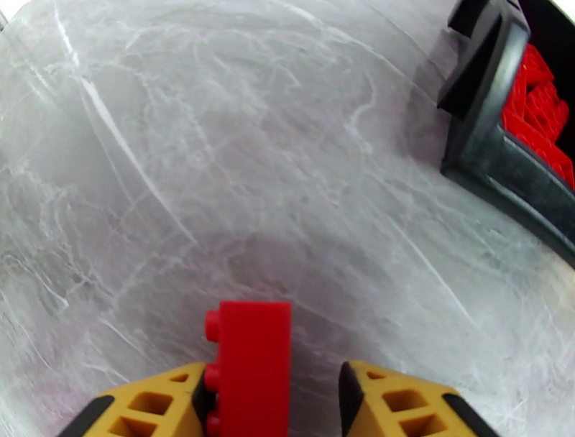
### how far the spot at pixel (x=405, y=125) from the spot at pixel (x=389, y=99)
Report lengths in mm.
16 millimeters

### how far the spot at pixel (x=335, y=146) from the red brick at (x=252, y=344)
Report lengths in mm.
88 millimeters

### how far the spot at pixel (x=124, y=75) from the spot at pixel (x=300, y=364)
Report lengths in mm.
165 millimeters

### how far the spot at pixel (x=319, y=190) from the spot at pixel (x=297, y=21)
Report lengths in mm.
107 millimeters

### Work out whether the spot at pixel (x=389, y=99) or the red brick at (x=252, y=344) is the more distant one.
the spot at pixel (x=389, y=99)

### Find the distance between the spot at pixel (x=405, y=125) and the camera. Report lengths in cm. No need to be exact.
13 centimeters

